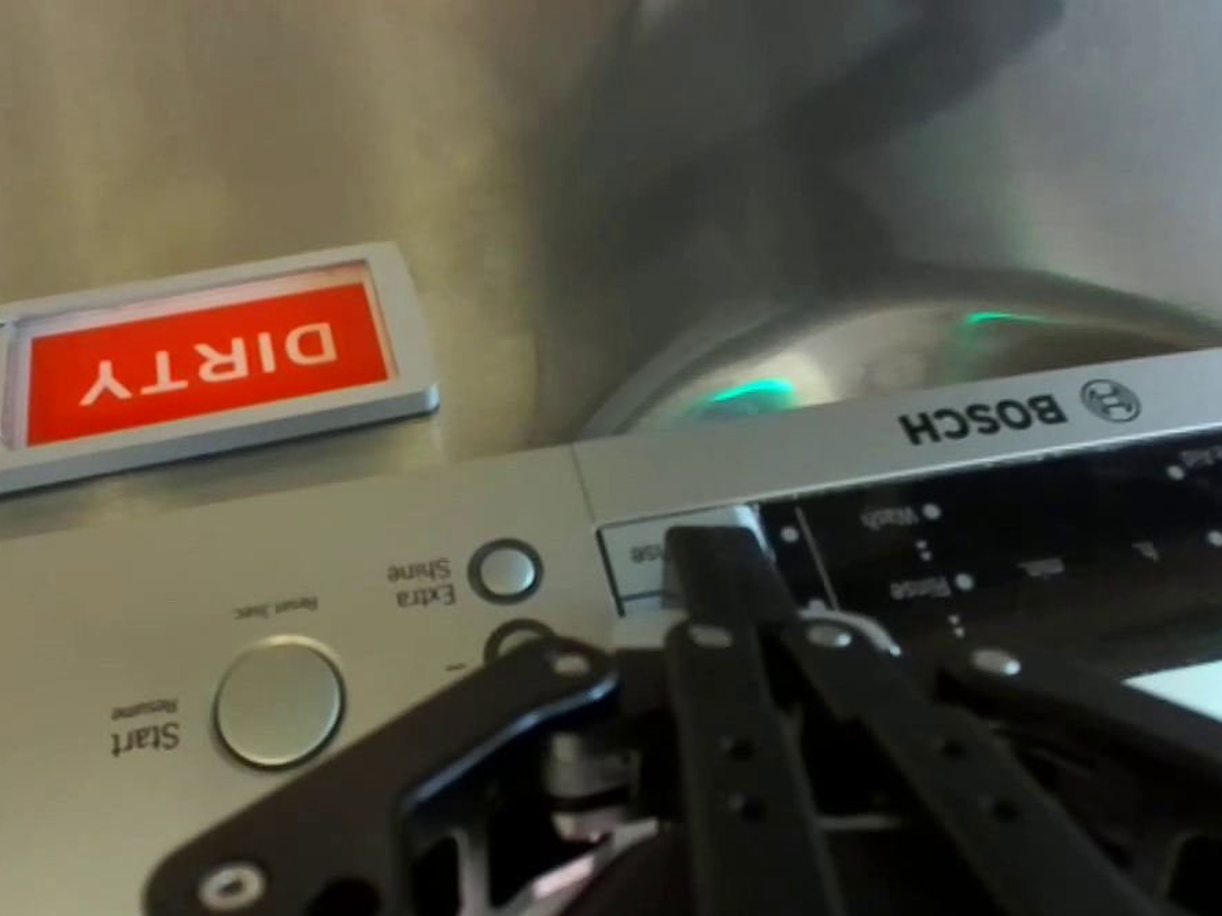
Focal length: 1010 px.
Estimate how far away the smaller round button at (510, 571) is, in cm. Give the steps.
Actual size ≈ 1.3 cm
Edge pixels: (468, 571), (542, 571)
Apparent size = 542 - 468 = 74 px
Depth = focal length * actual size / apparent size = 1010 * 1.3 / 74 = 17.7 cm
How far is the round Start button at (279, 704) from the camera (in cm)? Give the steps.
Actual size ≈ 2.2 cm
Edge pixels: (213, 704), (346, 704)
Apparent size = 346 - 213 = 133 px
Depth = focal length * actual size / apparent size = 1010 * 2.2 / 133 = 16.7 cm
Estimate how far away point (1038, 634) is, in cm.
17.9
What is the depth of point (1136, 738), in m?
0.106
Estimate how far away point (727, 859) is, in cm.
8.0
